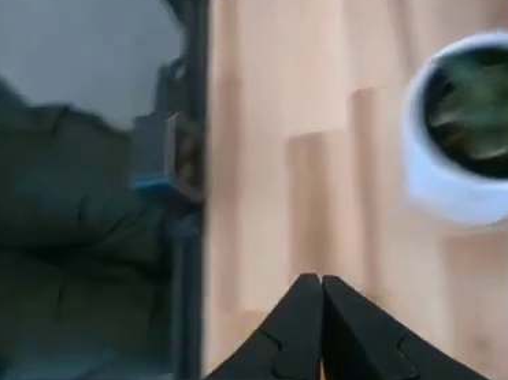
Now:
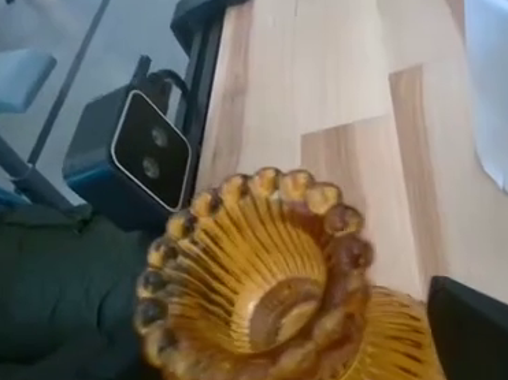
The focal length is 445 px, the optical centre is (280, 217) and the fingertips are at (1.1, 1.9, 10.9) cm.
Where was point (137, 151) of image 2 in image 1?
[179, 161]
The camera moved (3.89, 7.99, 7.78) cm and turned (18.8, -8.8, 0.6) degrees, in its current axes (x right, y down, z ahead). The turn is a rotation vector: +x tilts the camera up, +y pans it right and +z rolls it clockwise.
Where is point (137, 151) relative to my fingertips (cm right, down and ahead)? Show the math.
In image 1: (179, 161)
Lens distortion: small
Corrected for the turn = (179, 161) rotated by (-18.8, 8.8, -0.6) degrees = (249, 309)
Disparity in y = 309 − 151 = 158 px
Pixels from centre = 309 − 217 = 92 px
Depth = (focal length × move down − pixels from centre × move ahead) / disparity = (445 × 7.99 − 92 × 7.78) / 158 = (3555.55 − 715.76) / 158 = 2839.79 / 158 = 18.0 cm
Right of the camera = (x − centre x) × depth / focal length = (137 − 280) × 18.0 / 445 = -5.8 cm
Down from the camera = (y − centre y) × depth / focal length = (151 − 217) × 18.0 / 445 = -2.7 cm
Offset = (right, down, depth) − fingertips = (-5.8, -2.7, 18.0) − (1.1, 1.9, 10.9) = (-6.9, -4.6, 7.1) cm
Would closing now pinch that exact spot? no
